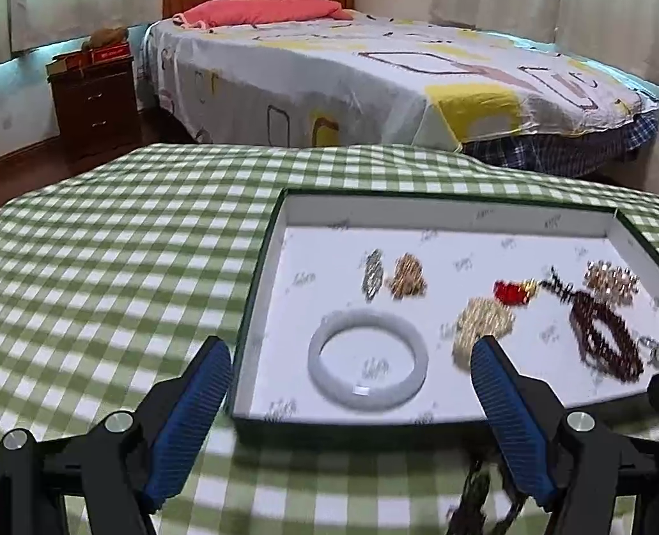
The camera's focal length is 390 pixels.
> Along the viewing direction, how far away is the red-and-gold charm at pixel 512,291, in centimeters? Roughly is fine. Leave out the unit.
26
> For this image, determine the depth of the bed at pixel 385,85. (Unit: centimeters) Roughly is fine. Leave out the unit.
54
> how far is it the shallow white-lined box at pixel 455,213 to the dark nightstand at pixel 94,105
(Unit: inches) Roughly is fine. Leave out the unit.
77
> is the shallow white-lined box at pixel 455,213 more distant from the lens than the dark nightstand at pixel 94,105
No
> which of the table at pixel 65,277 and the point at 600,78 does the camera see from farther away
point at 600,78
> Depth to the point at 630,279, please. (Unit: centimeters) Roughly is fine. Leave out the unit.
25
